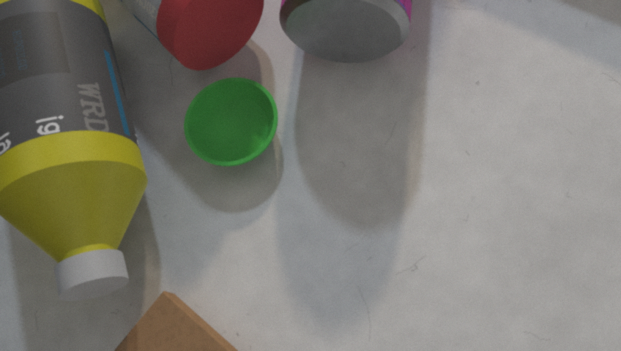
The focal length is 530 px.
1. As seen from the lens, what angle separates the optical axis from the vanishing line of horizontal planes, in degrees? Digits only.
70
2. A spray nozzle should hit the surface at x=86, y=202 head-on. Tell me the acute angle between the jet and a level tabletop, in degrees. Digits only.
42
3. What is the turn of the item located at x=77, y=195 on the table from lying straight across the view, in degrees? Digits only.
70
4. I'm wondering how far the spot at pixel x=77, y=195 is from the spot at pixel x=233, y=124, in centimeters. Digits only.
9
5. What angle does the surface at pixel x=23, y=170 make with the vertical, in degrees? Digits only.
84
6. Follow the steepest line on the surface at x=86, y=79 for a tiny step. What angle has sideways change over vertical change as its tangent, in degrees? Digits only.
41
